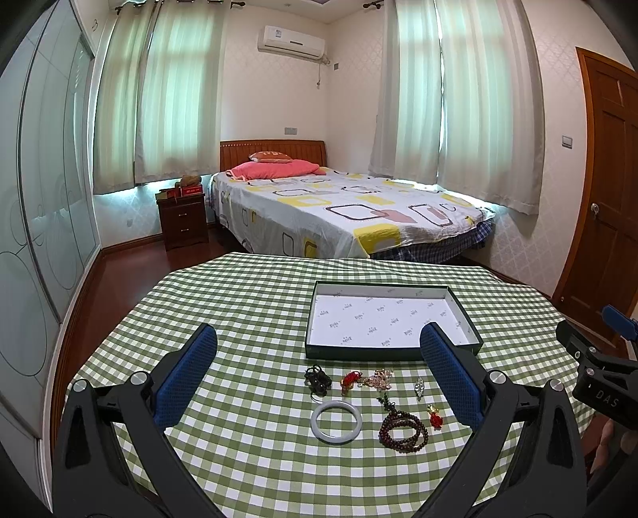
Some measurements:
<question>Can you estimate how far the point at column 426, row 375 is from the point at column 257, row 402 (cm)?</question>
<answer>27.5cm</answer>
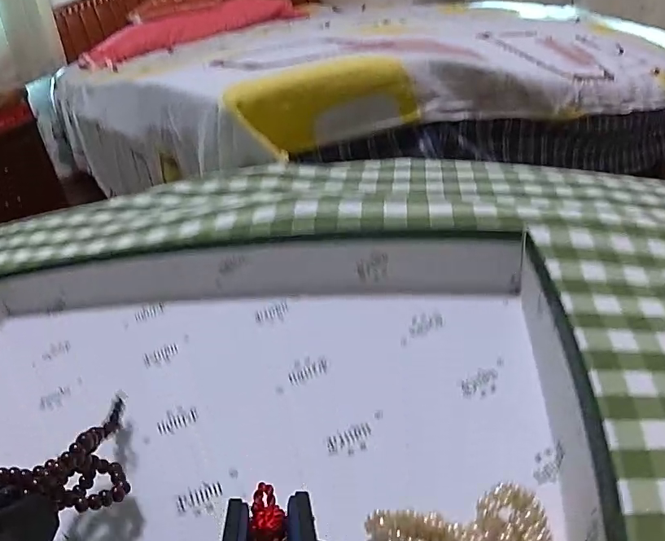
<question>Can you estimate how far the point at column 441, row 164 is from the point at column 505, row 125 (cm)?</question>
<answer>25.4cm</answer>
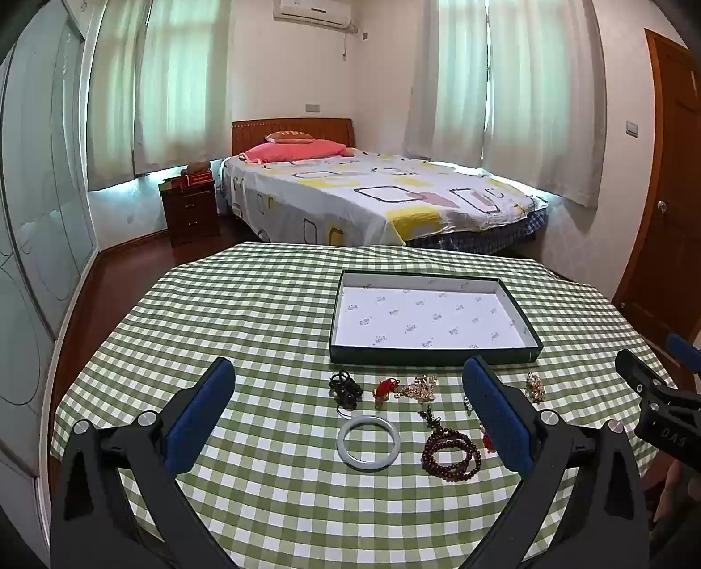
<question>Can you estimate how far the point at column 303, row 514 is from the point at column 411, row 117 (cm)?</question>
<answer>256.9cm</answer>
